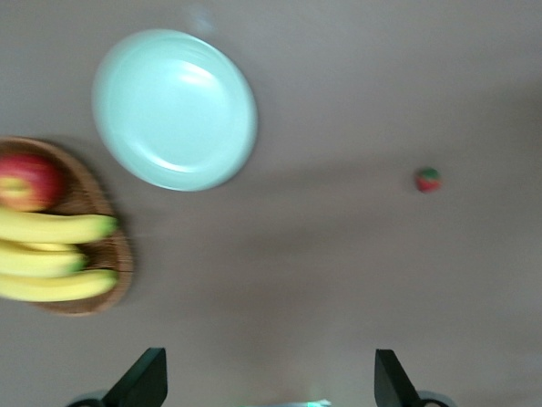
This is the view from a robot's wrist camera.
- fingertip move to the strawberry located at (427, 179): 20.0 centimeters right, 9.4 centimeters up, 34.9 centimeters forward
- the plate located at (174, 109) left or right of hand: Left
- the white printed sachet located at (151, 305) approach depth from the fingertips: No white printed sachet in view
